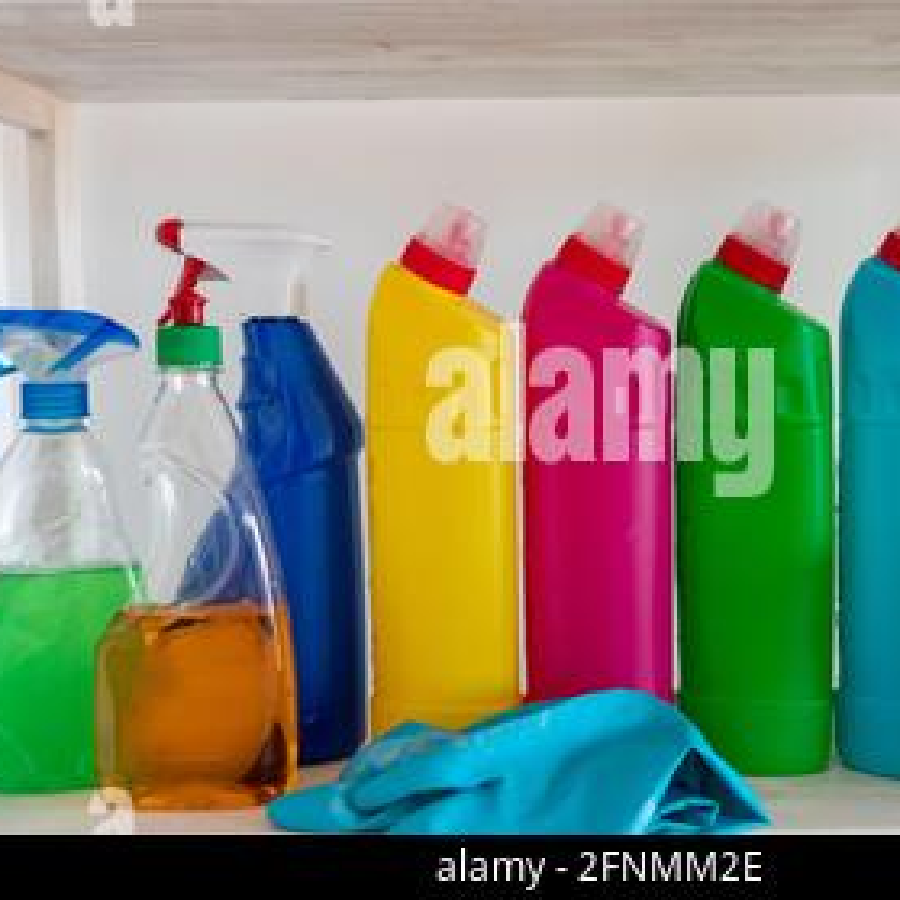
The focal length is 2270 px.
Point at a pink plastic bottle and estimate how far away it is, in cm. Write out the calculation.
Pixel: (595, 472)
Endpoints: (595, 214), (601, 685)
Apparent span = √((601 − 595)² + (685 − 214)²) = 471 px
Real span ≈ 23.9 cm
Depth = focal length × real span / apparent span = 2270 × 23.9 / 471 = 115.2 cm
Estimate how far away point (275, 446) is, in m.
1.17
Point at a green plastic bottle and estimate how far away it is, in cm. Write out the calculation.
Pixel: (756, 508)
Endpoints: (750, 211), (762, 772)
Apparent span = √((762 − 750)² + (772 − 211)²) = 561 px
Real span ≈ 28.5 cm
Depth = focal length × real span / apparent span = 2270 × 28.5 / 561 = 115.3 cm
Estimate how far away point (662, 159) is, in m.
1.36
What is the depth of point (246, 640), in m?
1.12
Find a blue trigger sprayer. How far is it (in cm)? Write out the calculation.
Pixel: (295, 466)
Endpoints: (250, 227), (353, 750)
Apparent span = √((353 − 250)² + (750 − 227)²) = 533 px
Real span ≈ 27.6 cm
Depth = focal length × real span / apparent span = 2270 × 27.6 / 533 = 117.5 cm
